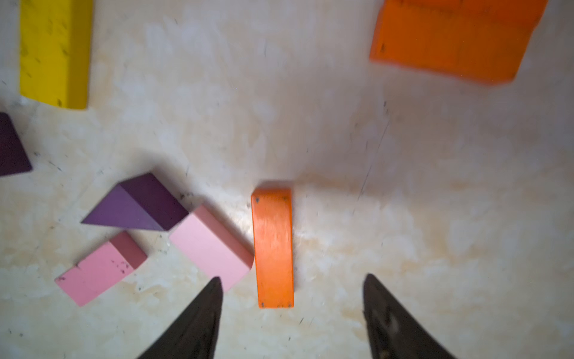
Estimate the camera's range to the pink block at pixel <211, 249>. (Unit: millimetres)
152mm
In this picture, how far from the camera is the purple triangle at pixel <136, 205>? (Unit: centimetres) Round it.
13cm
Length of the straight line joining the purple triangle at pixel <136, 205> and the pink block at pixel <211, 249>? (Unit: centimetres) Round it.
6cm
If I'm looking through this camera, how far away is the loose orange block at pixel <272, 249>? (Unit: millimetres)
153mm
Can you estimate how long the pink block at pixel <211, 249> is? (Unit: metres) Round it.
0.06m
